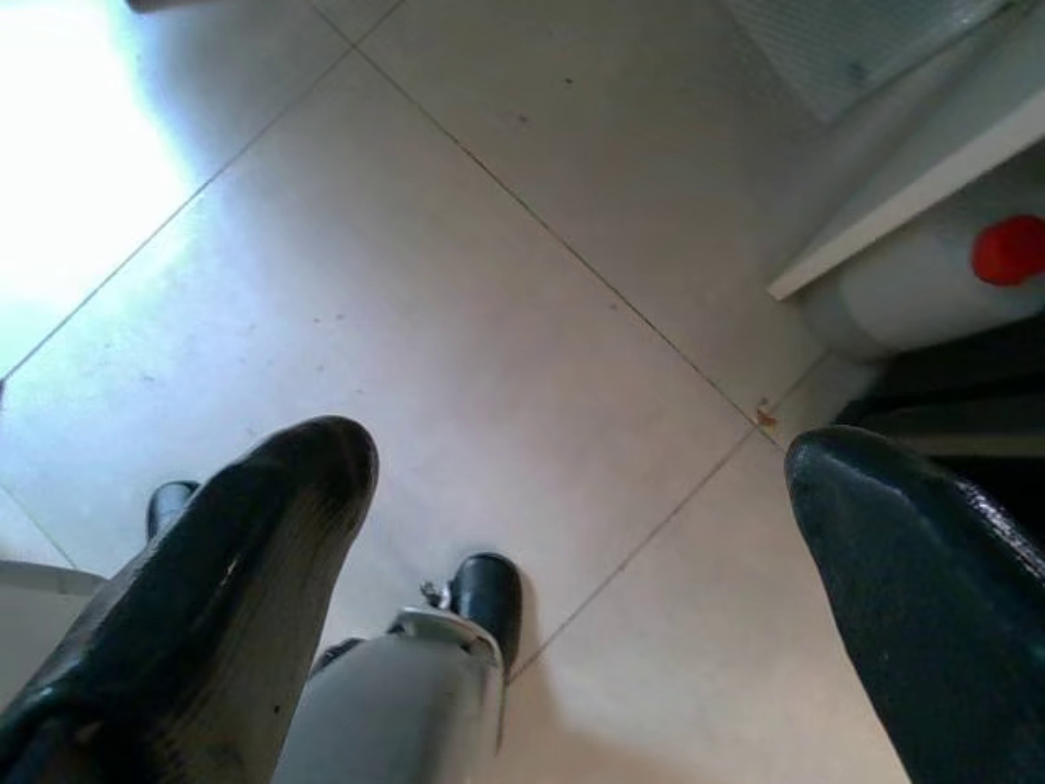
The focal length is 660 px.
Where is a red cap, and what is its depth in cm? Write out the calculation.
Pixel: (1014, 250)
Opposite edges: (1008, 219), (1008, 285)
Span in pixels = 285 - 219 = 66 px
Physical span ≈ 4.4 cm
Distance from the camera = focal length × physical span / span in pixels = 660 × 4.4 / 66 = 44.0 cm
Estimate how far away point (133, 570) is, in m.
0.065
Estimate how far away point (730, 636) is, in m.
0.651
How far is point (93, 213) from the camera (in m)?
0.675
